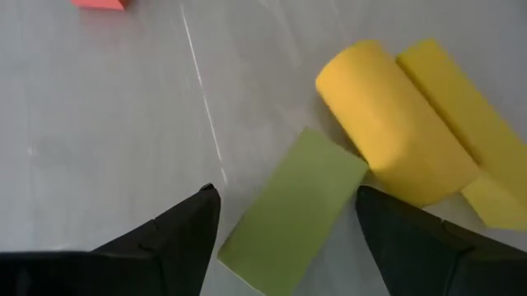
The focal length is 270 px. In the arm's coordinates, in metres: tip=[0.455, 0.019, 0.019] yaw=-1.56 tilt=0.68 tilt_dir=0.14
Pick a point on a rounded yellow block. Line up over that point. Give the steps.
Rounded yellow block: pixel (394, 156)
Where the gripper would land: (290, 196)
Offset right in the image: about 0.035 m
Offset up in the image: about 0.010 m
Image right, in the arm's axes = (cos(yaw), sin(yaw)) = (cos(-1.56), sin(-1.56)) = (0.011, -1.000)
Image up, in the arm's axes = (-sin(yaw), cos(yaw)) = (1.000, 0.011)
Move = offset right * image right + offset up * image up = 0.035 * (0.011, -1.000) + 0.010 * (1.000, 0.011) = (0.010, -0.035) m
Goal = tip + move = (0.455, 0.019) + (0.010, -0.035) = (0.465, -0.016) m
Distance to move = sqrt(0.010^2 + (-0.035)^2) = 0.036 m
Lined up to begin with (within 0.02 m)? 0.036 >= 0.02, so no
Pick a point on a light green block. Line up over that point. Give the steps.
Light green block: pixel (293, 215)
Where the gripper would land: (290, 196)
Offset right in the image: about 0.001 m
Offset up in the image: about -0.009 m
Image right, in the arm's axes = (cos(yaw), sin(yaw)) = (cos(-1.56), sin(-1.56)) = (0.011, -1.000)
Image up, in the arm's axes = (-sin(yaw), cos(yaw)) = (1.000, 0.011)
Move = offset right * image right + offset up * image up = 0.001 * (0.011, -1.000) + (-0.009) * (1.000, 0.011) = (-0.009, -0.001) m
Goal = tip + move = (0.455, 0.019) + (-0.009, -0.001) = (0.446, 0.018) m
Distance to move = sqrt((-0.009)^2 + (-0.001)^2) = 0.009 m
Lined up to begin with (within 0.02 m)? 0.009 < 0.02, so yes
